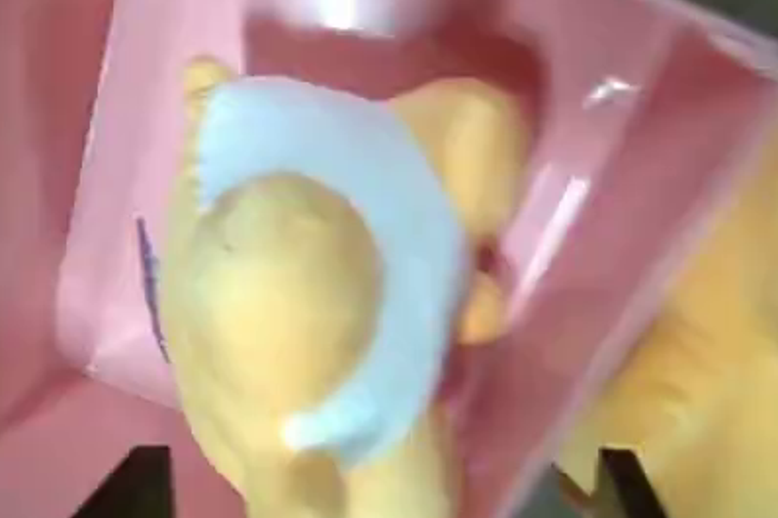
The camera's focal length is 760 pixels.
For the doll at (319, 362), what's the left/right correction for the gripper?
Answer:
Probably 0.027 m left.
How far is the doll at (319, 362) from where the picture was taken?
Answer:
Looks like 0.232 m.
